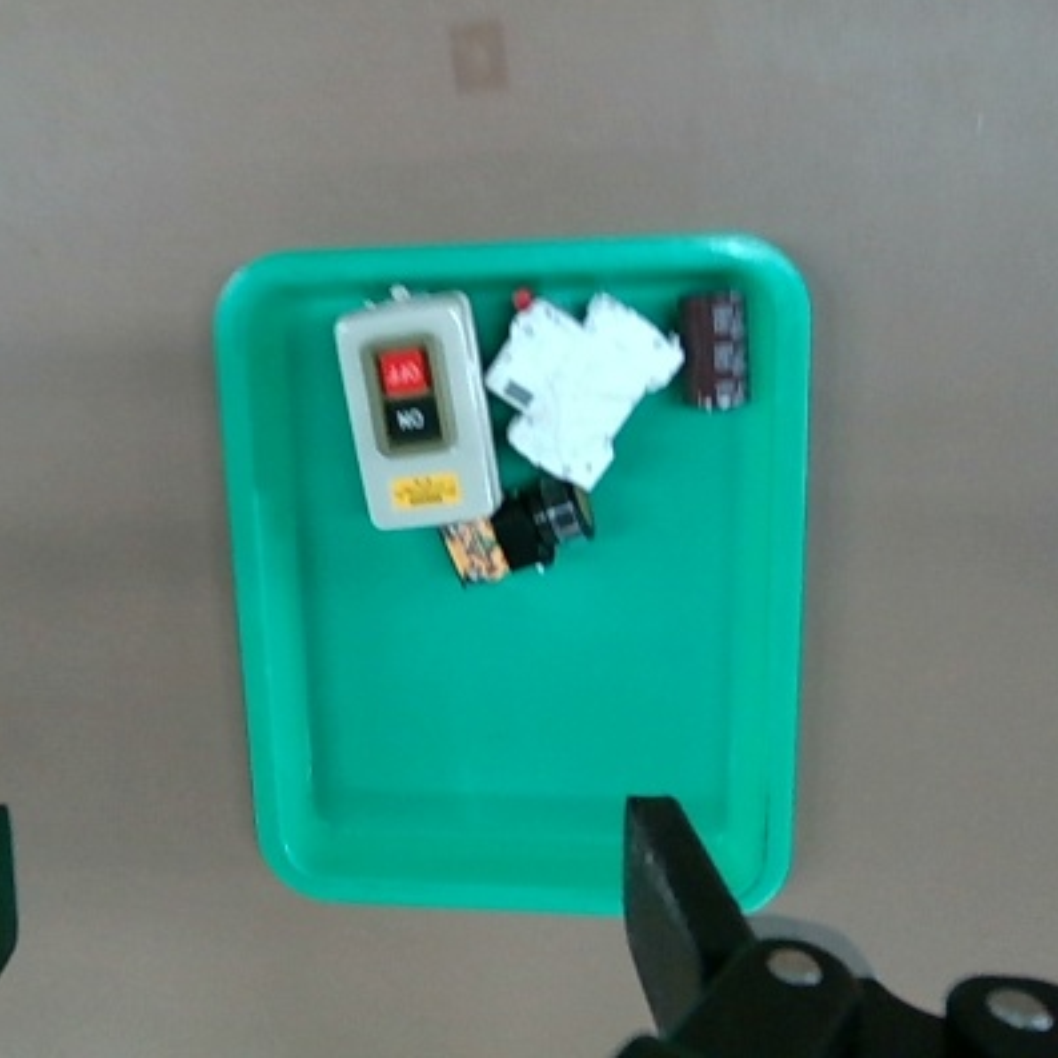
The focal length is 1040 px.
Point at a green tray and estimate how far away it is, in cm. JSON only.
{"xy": [454, 739], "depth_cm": 53.3}
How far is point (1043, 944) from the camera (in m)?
0.51
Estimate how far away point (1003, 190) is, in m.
0.44
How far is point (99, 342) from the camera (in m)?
0.52
